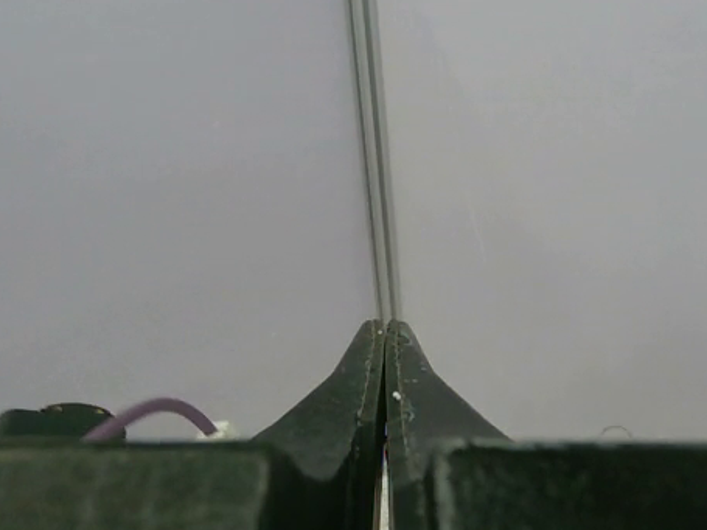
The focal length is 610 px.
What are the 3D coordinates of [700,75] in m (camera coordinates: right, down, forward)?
(0.272, -0.149, 0.457)

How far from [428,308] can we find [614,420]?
0.324 meters

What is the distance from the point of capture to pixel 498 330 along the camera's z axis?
0.773 m

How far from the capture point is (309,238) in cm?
86.9

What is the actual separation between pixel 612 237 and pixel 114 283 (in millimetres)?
567

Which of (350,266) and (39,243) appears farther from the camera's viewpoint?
(350,266)

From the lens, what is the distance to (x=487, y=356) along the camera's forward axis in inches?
31.92

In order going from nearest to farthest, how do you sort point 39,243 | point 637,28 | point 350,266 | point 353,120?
point 637,28 < point 39,243 < point 353,120 < point 350,266

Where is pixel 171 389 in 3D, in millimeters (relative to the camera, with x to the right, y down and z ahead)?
(-241, 166, 827)

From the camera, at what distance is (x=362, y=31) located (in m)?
0.793

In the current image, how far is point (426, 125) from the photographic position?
0.761 m

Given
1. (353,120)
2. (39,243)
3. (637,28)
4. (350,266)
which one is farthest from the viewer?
(350,266)

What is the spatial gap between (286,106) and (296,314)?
29.6cm

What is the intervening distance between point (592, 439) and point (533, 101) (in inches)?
15.24

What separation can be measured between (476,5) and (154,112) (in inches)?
14.97

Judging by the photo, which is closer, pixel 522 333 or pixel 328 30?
pixel 522 333

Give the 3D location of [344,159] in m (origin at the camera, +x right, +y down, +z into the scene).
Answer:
(-0.012, -0.148, 0.857)

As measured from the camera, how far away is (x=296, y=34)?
769 millimetres

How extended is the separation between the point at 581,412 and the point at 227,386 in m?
0.476

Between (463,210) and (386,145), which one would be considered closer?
(463,210)

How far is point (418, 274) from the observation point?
890mm

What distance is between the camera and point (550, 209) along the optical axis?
630mm

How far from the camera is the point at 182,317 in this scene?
80.4cm
